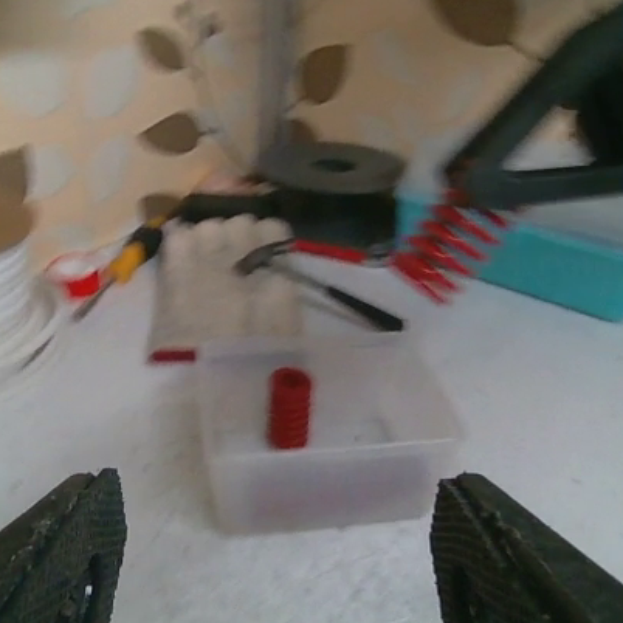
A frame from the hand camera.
Is 5.3 cm more than the distance from the fingertips to the small spring at (448, 239)? No
